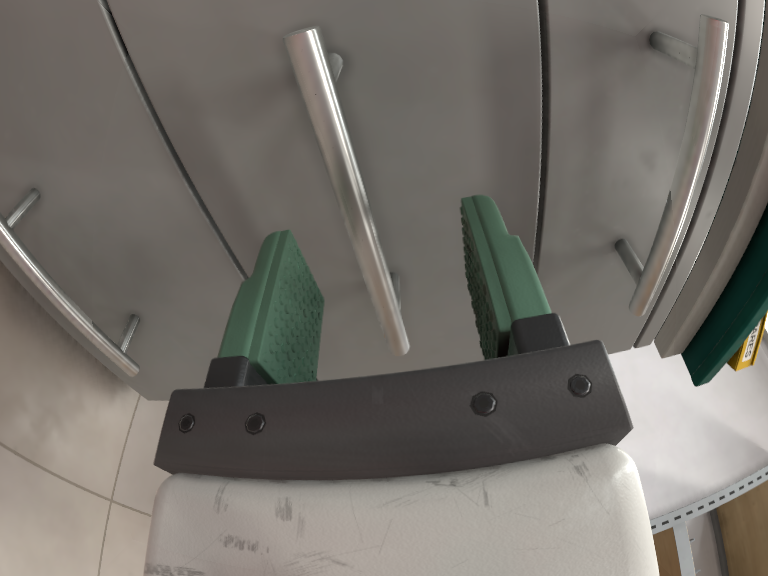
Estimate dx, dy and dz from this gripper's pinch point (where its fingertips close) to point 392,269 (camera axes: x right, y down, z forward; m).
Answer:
(0.005, 0.001, 0.088)

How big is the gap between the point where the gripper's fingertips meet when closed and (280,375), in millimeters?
57

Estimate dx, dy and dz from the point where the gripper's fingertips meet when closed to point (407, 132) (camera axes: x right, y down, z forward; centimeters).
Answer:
(1.0, -5.7, 2.5)

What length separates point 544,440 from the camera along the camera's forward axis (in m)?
0.053

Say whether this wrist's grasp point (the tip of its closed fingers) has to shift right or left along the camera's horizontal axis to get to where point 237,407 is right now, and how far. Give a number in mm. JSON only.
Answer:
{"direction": "left", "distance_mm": 30}

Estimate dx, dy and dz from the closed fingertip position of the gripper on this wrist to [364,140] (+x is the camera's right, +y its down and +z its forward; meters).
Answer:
(-0.009, -0.055, 0.028)

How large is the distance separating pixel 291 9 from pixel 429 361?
0.258 m

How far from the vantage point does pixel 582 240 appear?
202 millimetres

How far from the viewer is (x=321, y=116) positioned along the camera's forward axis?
0.108 meters

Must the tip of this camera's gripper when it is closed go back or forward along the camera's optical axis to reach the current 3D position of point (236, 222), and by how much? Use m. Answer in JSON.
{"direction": "forward", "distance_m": 0.060}

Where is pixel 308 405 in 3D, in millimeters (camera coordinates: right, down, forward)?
(-14, 22, 67)

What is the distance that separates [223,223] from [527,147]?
16.3cm

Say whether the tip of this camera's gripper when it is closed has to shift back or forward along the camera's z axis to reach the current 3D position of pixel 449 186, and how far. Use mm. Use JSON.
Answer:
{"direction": "forward", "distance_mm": 46}

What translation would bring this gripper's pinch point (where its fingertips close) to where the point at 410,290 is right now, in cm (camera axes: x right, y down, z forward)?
(1.6, 1.4, 10.2)

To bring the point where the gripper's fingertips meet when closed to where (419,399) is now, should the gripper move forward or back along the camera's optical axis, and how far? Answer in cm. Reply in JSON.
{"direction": "back", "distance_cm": 6.7}

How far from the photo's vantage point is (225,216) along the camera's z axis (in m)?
0.187

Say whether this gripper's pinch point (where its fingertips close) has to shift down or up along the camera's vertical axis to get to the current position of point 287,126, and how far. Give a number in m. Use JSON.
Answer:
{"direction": "up", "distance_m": 0.060}

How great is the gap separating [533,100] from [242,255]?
176 mm

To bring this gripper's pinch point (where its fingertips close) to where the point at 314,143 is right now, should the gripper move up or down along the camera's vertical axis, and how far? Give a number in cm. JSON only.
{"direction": "up", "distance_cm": 5.4}

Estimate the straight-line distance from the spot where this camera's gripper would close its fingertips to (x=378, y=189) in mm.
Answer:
60
